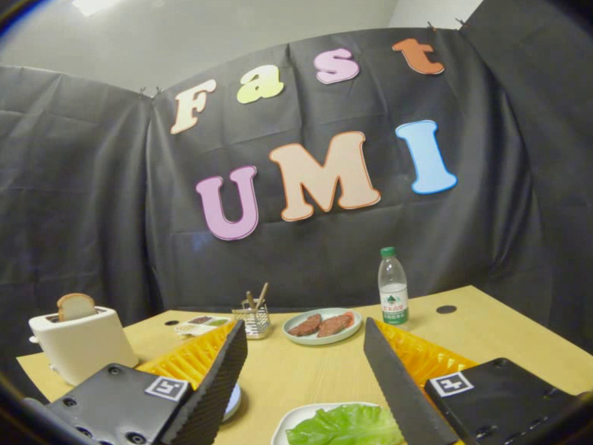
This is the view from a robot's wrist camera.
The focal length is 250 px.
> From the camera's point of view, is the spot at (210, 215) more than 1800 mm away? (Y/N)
N.
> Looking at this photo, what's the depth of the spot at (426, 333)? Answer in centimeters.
47 cm.
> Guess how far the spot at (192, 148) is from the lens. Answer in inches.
45 in.
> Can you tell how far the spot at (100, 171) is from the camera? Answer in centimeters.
91 cm.
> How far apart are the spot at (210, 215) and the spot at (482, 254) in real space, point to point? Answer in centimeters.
113 cm.
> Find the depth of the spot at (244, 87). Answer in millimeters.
1070 mm.
